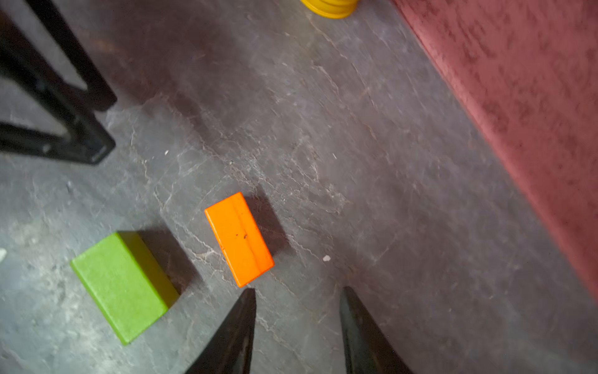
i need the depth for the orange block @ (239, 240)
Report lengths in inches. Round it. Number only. 6
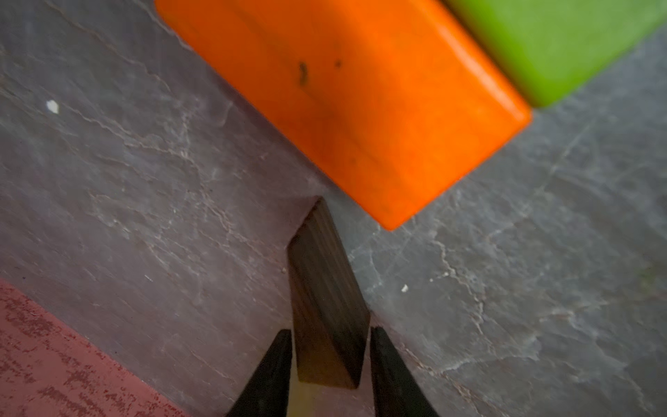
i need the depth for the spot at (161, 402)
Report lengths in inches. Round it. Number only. 12
